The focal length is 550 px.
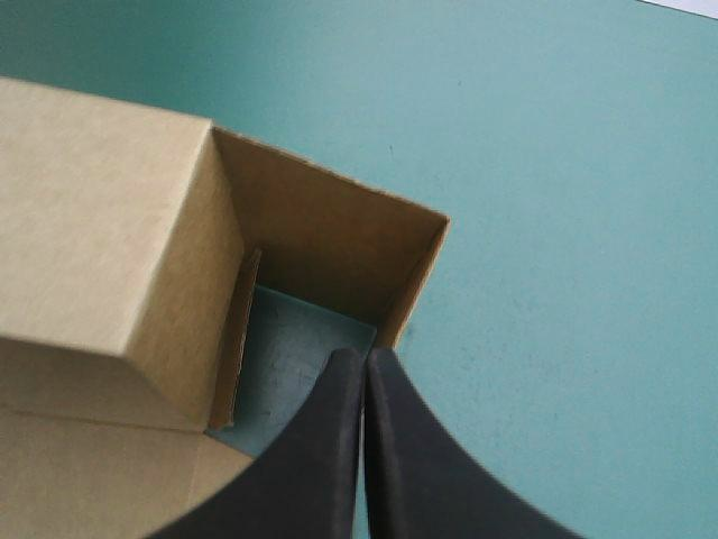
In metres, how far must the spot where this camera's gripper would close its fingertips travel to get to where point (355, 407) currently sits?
0.028

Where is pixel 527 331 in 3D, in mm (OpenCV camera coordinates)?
(123, 64, 401)

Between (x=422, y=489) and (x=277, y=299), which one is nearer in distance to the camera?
(x=422, y=489)

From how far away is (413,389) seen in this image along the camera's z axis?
99 millimetres

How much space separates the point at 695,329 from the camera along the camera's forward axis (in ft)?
1.356

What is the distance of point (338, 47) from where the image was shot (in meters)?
0.475

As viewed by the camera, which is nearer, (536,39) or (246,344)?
(246,344)

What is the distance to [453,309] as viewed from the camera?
401 mm

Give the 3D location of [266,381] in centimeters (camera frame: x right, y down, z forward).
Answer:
(-6.1, 9.2, 37.1)

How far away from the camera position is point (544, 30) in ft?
1.652

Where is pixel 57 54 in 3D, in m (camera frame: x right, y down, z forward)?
(-0.238, -0.150, 0.444)

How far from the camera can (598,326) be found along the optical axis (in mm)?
408

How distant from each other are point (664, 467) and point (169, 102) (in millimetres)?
444

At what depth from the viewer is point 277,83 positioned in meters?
0.456

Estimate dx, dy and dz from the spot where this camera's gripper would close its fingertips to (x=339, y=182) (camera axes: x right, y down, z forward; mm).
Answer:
(-9, -58, 112)

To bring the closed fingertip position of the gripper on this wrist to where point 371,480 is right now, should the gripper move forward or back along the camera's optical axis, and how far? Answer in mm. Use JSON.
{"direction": "back", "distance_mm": 22}

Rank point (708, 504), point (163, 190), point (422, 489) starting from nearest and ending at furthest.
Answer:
1. point (422, 489)
2. point (163, 190)
3. point (708, 504)

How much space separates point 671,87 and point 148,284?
488mm

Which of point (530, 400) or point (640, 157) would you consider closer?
point (530, 400)

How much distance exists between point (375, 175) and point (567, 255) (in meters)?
0.159

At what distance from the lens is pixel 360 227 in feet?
0.871

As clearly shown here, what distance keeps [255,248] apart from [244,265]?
1.6 cm

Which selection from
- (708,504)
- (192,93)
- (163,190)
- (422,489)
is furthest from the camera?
(192,93)

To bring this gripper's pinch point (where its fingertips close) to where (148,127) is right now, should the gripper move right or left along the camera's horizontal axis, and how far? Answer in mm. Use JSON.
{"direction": "left", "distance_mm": 79}

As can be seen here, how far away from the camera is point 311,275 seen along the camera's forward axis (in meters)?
0.342

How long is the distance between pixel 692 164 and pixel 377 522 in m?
0.481

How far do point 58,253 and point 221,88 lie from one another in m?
0.293
